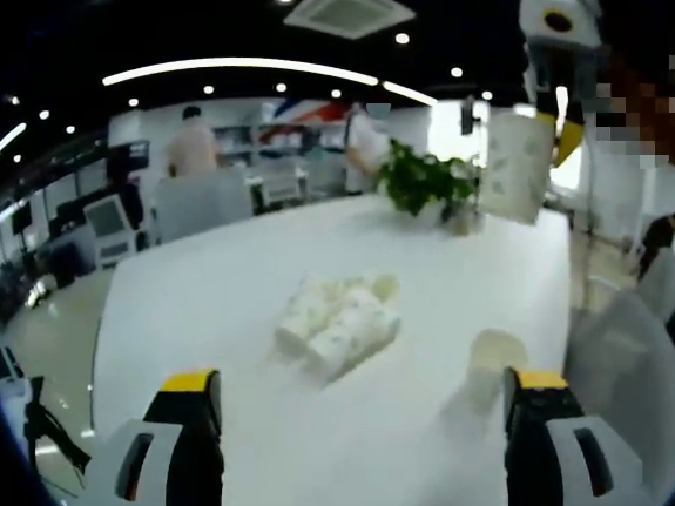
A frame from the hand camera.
The range from the camera to the spot at pixel <545, 363> is 0.264 m.
The picture puts the spot at pixel <229, 144> at a depth of 4.477 m.
The picture puts the spot at pixel <337, 395> at a depth of 0.279 m.
Checking the spot at pixel <450, 228> against the spot at pixel <450, 108>, the farther from the camera turns out to be the spot at pixel <450, 108>.
